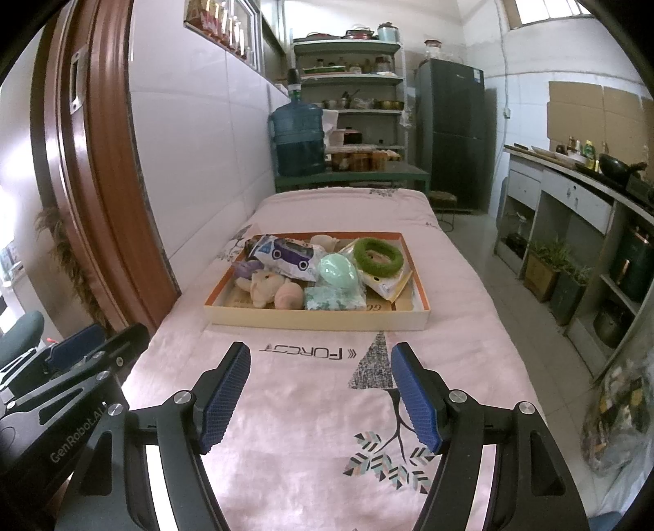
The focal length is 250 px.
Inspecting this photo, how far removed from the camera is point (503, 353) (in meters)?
0.252

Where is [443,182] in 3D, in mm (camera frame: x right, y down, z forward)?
(1110, -893, 2017)

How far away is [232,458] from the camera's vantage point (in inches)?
7.12

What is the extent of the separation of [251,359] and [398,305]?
210 mm

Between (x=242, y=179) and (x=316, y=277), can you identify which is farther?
(x=242, y=179)

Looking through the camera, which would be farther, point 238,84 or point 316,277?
point 238,84

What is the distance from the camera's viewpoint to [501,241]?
141.5 centimetres

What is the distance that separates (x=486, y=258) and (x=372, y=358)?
1589 mm

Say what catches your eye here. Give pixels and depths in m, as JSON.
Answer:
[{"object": "shallow cardboard tray", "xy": [319, 321], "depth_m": 0.310}, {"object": "pink bedspread", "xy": [311, 409], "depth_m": 0.230}, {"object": "purple car", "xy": [286, 255], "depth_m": 0.368}, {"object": "pale plush rabbit", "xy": [264, 288], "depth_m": 0.351}, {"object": "peach-coloured ball", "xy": [288, 297], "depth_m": 0.327}, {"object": "speckled green pouch", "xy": [333, 300], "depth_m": 0.319}]

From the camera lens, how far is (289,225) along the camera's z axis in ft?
2.065

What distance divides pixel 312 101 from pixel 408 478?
2599 mm

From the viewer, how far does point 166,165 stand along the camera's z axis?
0.355 m

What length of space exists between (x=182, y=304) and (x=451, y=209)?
2.355 meters

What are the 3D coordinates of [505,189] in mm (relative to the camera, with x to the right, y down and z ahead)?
(1285, -637, 1355)

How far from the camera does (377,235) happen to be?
18.81 inches

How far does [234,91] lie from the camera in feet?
1.992

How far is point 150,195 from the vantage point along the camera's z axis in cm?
31.9
